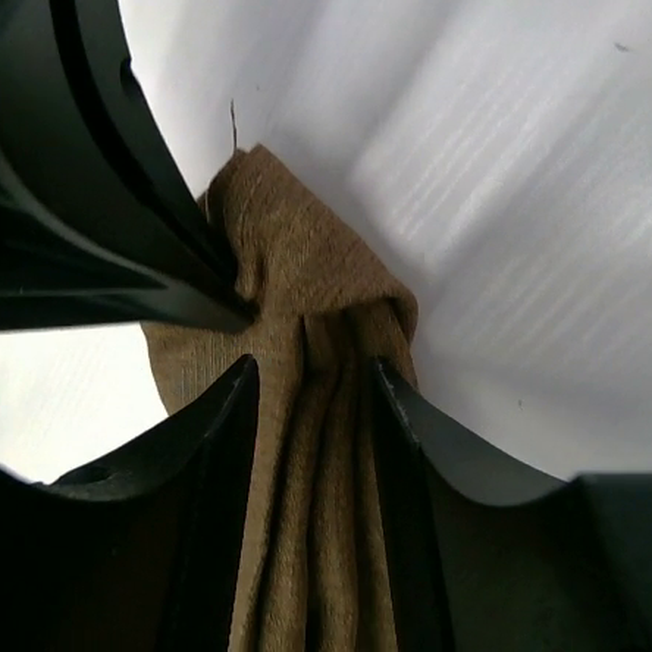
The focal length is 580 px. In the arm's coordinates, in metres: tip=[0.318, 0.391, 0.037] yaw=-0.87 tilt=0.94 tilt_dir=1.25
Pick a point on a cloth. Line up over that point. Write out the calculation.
Cloth: pixel (313, 592)
Going straight down, the gripper lands at: (322, 364)
Error right in the picture ~ 0.004 m
Error up in the picture ~ -0.059 m
Picture right, in the arm's axes = (cos(yaw), sin(yaw)) = (cos(-0.87), sin(-0.87)) = (0.645, -0.764)
Picture up, in the arm's axes = (-sin(yaw), cos(yaw)) = (0.764, 0.645)
Move = error right * picture right + error up * picture up = 0.004 * (0.645, -0.764) + (-0.059) * (0.764, 0.645) = (-0.042, -0.041) m
Target = tip + move = (0.318, 0.391) + (-0.042, -0.041) = (0.276, 0.350) m
Distance to move = sqrt((-0.042)**2 + (-0.041)**2) = 0.059 m
Lined up to begin with (within 0.02 m)? 0.059 >= 0.02, so no
